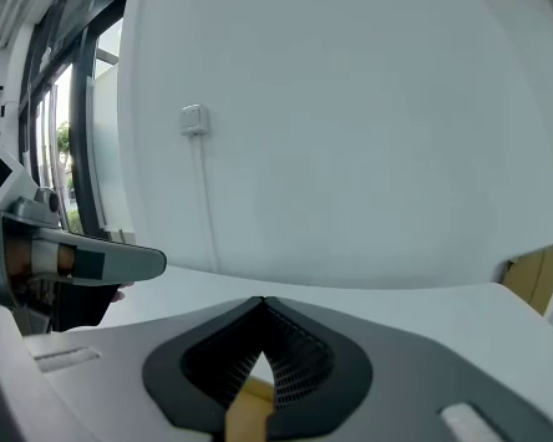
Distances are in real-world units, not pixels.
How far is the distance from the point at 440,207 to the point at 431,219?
4.4 centimetres

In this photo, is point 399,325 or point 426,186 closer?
point 399,325

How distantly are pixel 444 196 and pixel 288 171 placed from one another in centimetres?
45.4

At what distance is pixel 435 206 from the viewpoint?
444mm

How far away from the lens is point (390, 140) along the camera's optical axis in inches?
16.77

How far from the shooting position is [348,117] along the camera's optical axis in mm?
432

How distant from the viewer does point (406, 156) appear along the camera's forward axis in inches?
16.85

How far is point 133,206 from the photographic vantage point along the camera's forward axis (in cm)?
62.3

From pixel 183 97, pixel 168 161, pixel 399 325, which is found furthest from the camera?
pixel 168 161

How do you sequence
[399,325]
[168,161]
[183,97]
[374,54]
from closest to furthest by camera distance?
[399,325] → [374,54] → [183,97] → [168,161]

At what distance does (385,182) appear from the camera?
1.506 ft

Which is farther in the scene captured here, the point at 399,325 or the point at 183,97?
the point at 183,97

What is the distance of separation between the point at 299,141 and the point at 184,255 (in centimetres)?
55.9

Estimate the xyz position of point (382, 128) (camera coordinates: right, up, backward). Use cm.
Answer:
(28.0, 23.6, -42.2)

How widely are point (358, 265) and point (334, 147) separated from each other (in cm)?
34.6

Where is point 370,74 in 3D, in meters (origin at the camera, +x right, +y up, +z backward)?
(0.251, 0.381, -0.384)

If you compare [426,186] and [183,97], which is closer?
[426,186]

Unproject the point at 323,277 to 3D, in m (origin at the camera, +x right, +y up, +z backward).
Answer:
(0.144, -0.173, -0.564)

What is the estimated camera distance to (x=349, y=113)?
1.405 ft

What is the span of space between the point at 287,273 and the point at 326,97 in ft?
1.710

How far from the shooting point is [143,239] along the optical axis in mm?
659

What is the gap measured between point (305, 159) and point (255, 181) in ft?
0.501

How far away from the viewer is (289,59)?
0.409 meters
